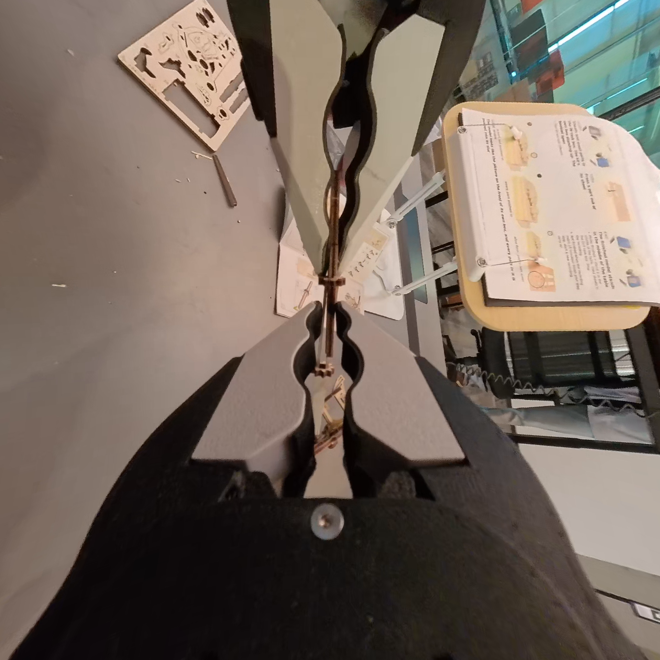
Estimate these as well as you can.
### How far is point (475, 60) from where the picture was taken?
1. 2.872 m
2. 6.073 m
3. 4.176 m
3

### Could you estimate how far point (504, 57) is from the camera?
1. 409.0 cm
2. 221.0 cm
1

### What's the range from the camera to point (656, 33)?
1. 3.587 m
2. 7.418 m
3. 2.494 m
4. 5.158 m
1

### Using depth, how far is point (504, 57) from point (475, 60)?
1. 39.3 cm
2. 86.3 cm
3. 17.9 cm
1

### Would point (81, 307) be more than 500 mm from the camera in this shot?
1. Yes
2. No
2

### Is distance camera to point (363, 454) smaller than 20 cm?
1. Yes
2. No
1

